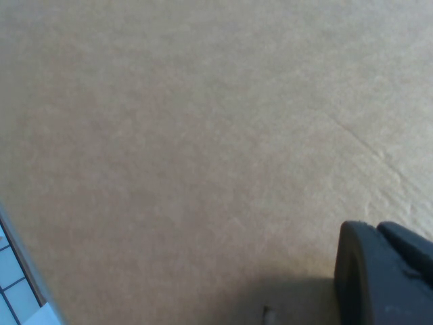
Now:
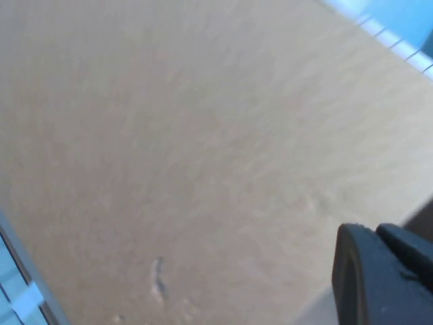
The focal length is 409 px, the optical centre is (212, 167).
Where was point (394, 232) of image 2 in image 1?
on the gripper
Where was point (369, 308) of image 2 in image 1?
on the gripper
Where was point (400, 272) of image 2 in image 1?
on the gripper
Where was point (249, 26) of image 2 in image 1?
out of view
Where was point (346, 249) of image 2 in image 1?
on the gripper
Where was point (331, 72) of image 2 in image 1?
out of view
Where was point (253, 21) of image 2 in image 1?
out of view
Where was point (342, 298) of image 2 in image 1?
on the gripper
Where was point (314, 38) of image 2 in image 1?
out of view
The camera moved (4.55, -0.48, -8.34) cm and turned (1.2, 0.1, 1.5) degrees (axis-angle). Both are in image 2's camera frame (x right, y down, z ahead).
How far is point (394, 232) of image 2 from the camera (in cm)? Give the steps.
In image 1: it moves with the camera, so can't triangulate
Estimated depth ≈ 10.6 cm
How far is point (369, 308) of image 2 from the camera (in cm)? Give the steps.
In image 1: it moves with the camera, so can't triangulate
Estimated depth ≈ 7.2 cm
